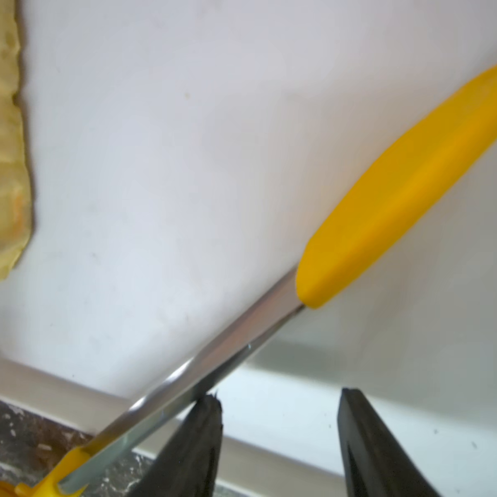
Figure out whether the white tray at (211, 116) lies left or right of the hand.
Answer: Left.
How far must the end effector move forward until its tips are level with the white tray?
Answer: Roughly 4.0 cm.
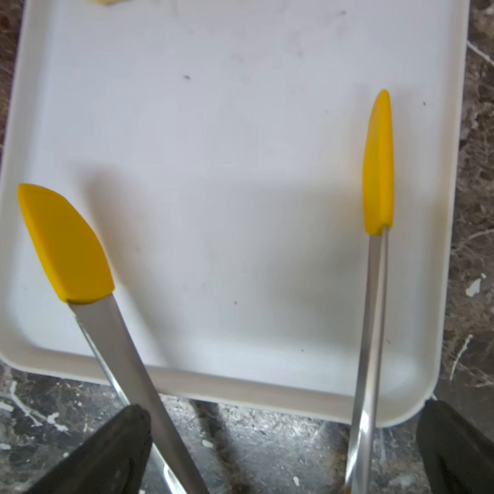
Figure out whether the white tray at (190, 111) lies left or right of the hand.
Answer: Left.
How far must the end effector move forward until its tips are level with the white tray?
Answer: Roughly 13.6 cm.
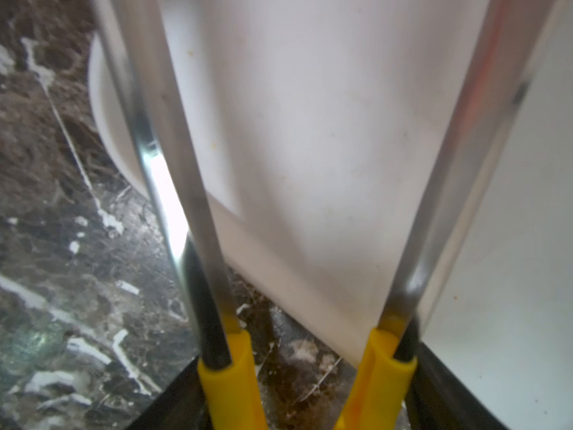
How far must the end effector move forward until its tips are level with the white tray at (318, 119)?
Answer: Roughly 3.0 cm.
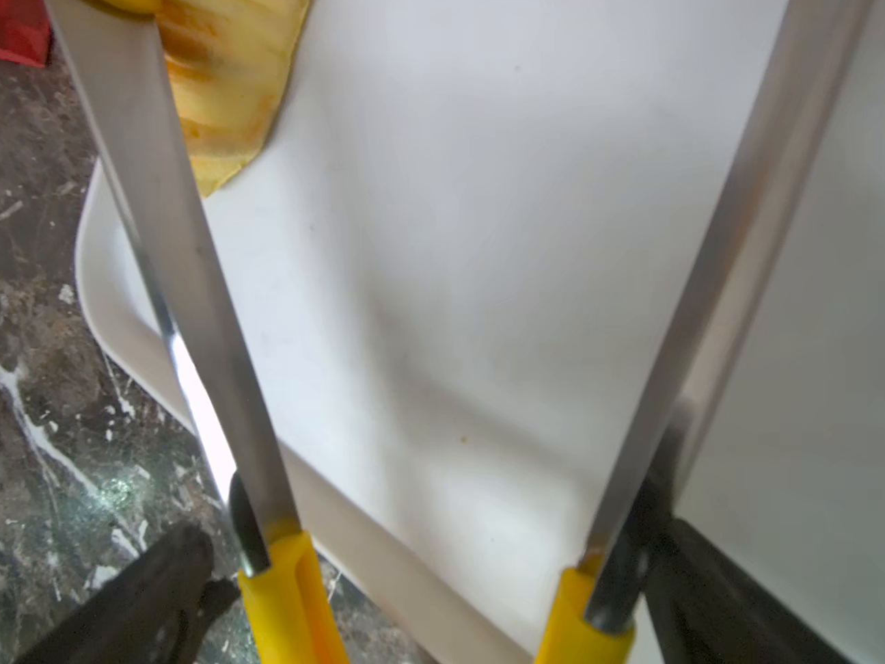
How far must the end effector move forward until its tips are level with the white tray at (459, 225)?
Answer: Roughly 5.6 cm.
